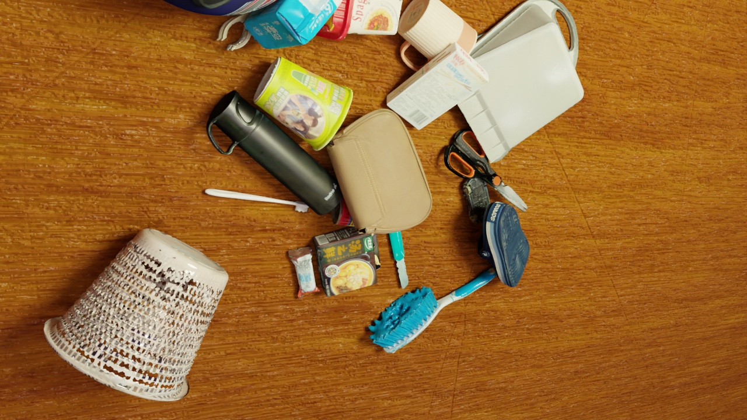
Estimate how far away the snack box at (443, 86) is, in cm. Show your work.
Edge pixels: (402, 117), (474, 59)
Physical size ≈ 15.6 cm
Size in the image = √((474 − 402)² + (117 − 59)²) = 92 px
Focal length ≈ 540 px
Distance from the camera = focal length × physical size / size in the image = 540 × 15.6 / 92 = 91.6 cm
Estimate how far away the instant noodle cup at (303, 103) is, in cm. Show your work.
Edge pixels: (261, 80), (341, 124)
Physical size ≈ 14.1 cm
Size in the image = √((341 − 261)² + (124 − 80)²) = 91 px
Distance from the camera = focal length × physical size / size in the image = 540 × 14.1 / 91 = 83.7 cm
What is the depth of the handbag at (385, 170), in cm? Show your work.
Edge pixels: (359, 118), (401, 231)
Physical size ≈ 20.4 cm
Size in the image = √((401 − 359)² + (231 − 118)²) = 121 px
Distance from the camera = focal length × physical size / size in the image = 540 × 20.4 / 121 = 91.0 cm
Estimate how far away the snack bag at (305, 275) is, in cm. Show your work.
Edge pixels: (299, 248), (308, 292)
Physical size ≈ 8.4 cm
Size in the image = √((308 − 299)² + (292 − 248)²) = 45 px
Distance from the camera = focal length × physical size / size in the image = 540 × 8.4 / 45 = 100.8 cm
